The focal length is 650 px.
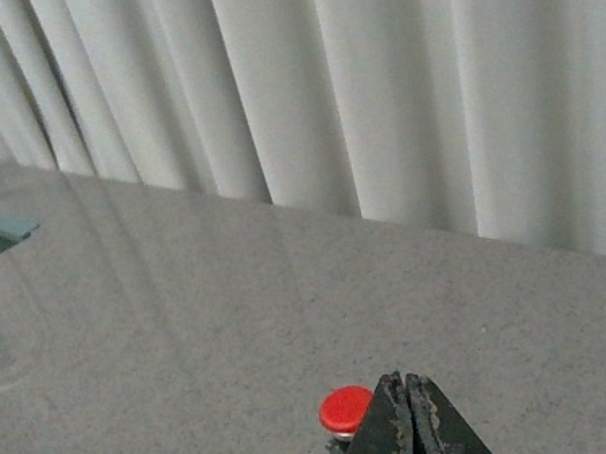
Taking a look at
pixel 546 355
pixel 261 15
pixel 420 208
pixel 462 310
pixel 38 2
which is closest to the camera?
pixel 546 355

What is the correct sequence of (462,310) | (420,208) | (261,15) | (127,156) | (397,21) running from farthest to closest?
1. (127,156)
2. (420,208)
3. (261,15)
4. (397,21)
5. (462,310)

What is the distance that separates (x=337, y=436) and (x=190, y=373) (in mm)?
236

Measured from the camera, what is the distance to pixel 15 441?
0.57 metres

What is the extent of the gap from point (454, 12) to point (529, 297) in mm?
270

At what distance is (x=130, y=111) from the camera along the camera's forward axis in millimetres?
910

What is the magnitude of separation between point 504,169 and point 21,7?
2.437 feet

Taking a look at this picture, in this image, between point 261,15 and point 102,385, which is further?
point 261,15

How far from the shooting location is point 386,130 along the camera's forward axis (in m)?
0.71

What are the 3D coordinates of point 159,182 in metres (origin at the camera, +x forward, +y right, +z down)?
(0.983, -0.215, -0.067)

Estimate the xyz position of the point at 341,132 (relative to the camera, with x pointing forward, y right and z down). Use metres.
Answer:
(0.768, 0.046, -0.112)

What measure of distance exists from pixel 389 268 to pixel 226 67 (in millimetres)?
328

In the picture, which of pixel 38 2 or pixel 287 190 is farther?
pixel 38 2

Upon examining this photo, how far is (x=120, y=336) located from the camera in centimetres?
67.8

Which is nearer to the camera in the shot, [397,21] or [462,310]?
[462,310]

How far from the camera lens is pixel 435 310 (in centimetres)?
59.2

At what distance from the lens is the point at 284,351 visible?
0.59 metres

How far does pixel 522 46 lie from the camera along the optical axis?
589 millimetres

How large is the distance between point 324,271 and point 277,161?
6.97 inches

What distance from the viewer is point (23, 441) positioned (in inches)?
22.38

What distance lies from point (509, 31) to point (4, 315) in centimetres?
64.7

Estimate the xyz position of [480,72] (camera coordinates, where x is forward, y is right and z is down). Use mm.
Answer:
(609, 168, -147)

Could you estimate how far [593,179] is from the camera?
0.63m
